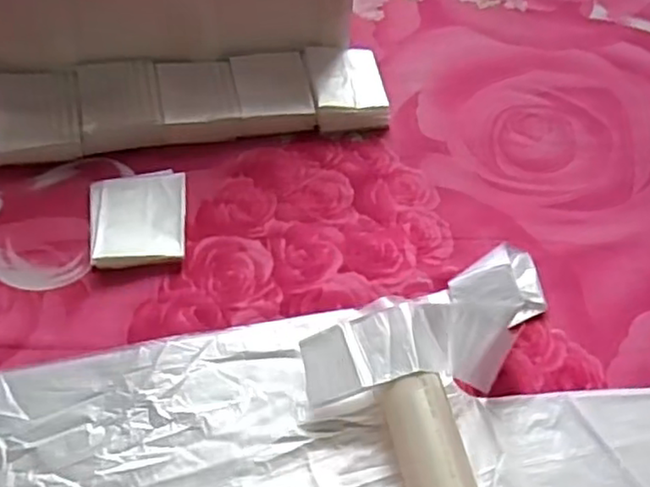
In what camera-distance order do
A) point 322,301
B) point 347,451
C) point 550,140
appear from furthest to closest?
point 550,140 → point 322,301 → point 347,451

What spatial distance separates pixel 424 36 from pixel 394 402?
0.401 m

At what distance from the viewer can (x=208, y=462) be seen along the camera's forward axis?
412mm

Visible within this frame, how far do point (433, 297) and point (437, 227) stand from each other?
6.6 centimetres

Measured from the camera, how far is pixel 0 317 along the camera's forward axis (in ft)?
1.558

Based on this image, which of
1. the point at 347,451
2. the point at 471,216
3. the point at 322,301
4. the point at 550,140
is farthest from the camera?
the point at 550,140

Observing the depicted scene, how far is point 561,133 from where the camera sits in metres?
0.594

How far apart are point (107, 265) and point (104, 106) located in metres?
0.148

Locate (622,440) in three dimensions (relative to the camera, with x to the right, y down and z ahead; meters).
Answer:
(0.189, 0.125, 0.422)

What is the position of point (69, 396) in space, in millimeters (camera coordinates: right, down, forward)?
(-161, 97, 437)

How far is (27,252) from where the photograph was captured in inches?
19.96

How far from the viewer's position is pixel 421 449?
391 millimetres

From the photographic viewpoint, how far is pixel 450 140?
585 millimetres

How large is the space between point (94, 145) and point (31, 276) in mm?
121

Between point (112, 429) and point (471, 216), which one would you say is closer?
point (112, 429)

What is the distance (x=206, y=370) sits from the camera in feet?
1.476

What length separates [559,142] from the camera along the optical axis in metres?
0.587

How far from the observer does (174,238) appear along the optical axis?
0.499 metres

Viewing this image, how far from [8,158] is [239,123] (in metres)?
0.183

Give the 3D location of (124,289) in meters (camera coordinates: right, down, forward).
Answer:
(-0.142, 0.033, 0.488)

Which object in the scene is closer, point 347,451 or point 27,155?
point 347,451

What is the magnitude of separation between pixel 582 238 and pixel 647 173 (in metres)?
0.104

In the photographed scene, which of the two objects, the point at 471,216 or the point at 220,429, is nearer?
the point at 220,429
